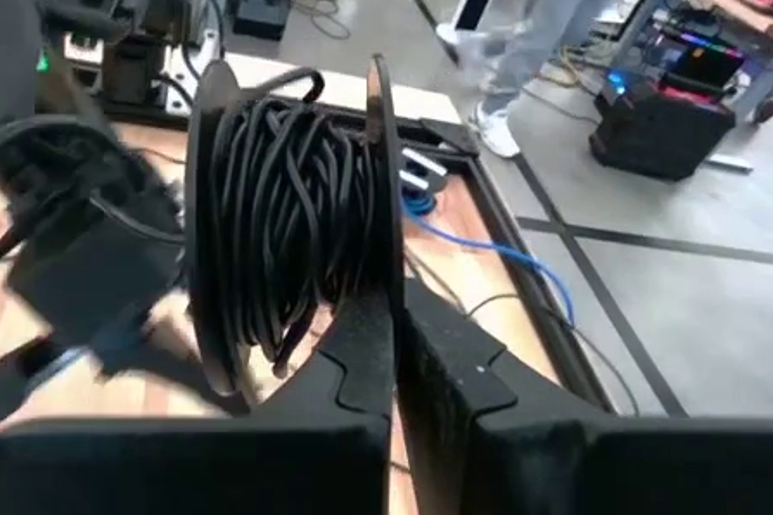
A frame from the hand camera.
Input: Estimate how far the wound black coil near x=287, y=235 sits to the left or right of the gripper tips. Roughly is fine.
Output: Close to 2 cm to the left.
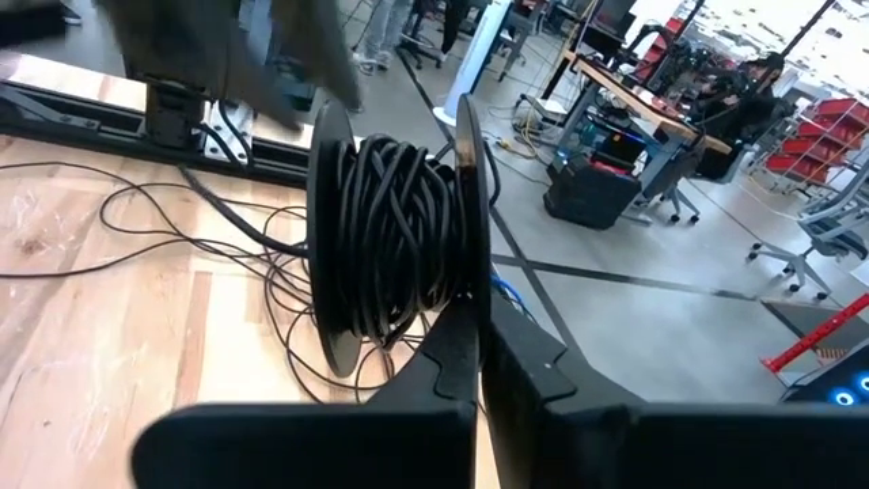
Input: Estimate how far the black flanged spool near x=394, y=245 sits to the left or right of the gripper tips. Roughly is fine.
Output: Close to 2 cm to the left.
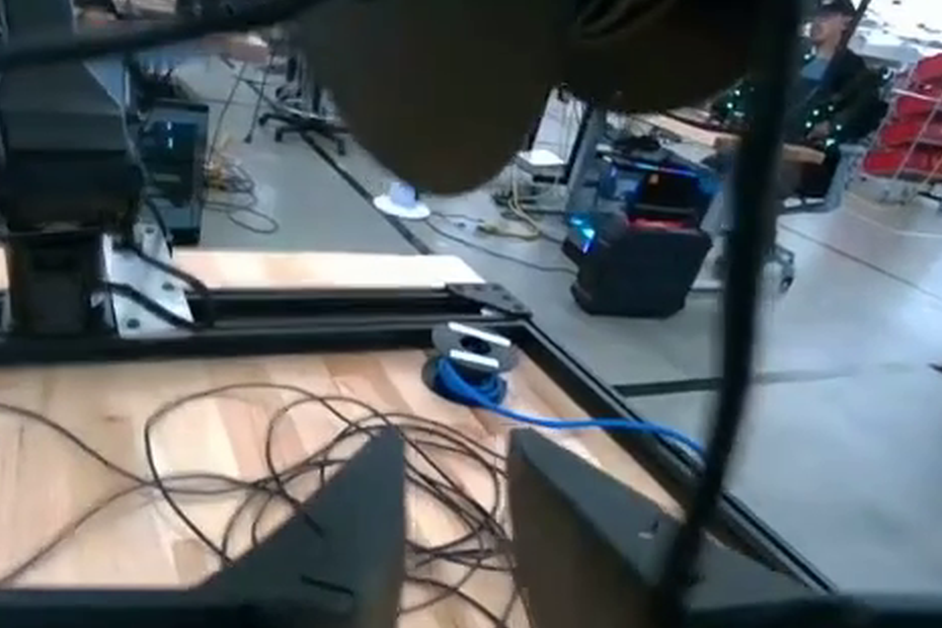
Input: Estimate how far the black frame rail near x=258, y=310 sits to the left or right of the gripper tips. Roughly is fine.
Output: Close to 12 cm to the left.
